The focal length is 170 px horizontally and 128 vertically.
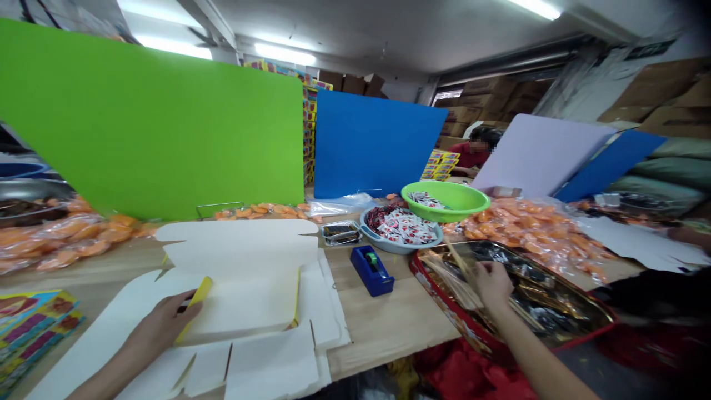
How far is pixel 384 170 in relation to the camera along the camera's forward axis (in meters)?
0.90

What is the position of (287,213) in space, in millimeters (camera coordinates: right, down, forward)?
(-252, 74, 726)

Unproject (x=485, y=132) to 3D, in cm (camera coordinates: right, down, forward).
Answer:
(131.6, -84.7, 165.4)

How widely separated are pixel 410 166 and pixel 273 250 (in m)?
0.85

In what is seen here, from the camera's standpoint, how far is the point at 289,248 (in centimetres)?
38.5

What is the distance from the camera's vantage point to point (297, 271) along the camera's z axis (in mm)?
408

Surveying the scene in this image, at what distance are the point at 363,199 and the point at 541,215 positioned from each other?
0.78m

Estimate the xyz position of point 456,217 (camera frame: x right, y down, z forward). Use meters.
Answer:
(0.401, 0.085, 0.641)

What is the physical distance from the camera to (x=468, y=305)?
1.363 ft

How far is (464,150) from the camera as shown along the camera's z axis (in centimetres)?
186.8

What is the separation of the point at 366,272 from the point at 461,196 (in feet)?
1.89

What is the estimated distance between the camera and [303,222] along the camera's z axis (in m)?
0.36

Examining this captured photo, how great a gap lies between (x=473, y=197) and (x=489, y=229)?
0.18 m

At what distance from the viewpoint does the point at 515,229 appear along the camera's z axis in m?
0.68

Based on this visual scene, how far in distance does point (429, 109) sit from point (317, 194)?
72.6 centimetres

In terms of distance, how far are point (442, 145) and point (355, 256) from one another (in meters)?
3.66

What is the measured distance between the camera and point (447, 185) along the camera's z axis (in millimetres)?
750

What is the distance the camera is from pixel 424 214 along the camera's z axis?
2.157 ft
